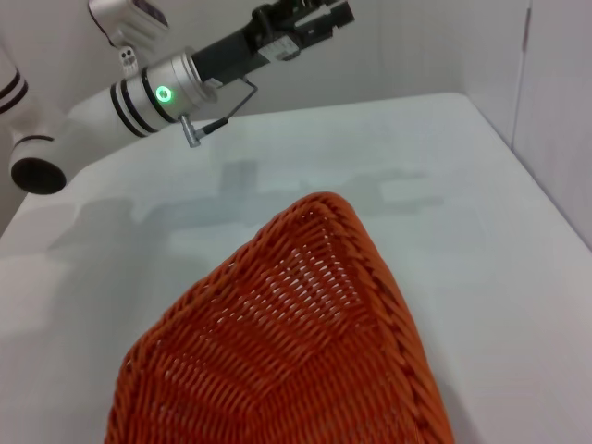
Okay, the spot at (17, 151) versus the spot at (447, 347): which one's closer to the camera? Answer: spot at (447, 347)
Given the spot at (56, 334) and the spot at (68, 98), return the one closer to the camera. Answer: spot at (56, 334)
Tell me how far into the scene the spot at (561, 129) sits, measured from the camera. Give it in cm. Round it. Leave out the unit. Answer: 55
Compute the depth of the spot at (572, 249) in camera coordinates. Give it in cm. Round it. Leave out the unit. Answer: 51
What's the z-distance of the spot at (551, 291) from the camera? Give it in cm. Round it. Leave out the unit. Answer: 47
